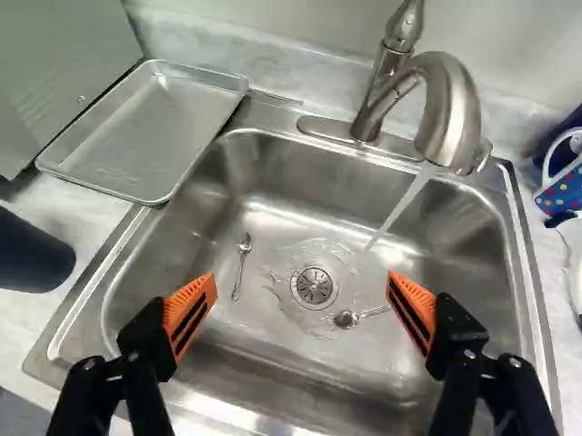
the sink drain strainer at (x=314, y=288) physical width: 9.9 centimetres
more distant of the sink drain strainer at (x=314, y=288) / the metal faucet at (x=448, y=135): The sink drain strainer
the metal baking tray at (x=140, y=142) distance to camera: 38.1 centimetres
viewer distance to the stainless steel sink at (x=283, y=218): 56.2 centimetres
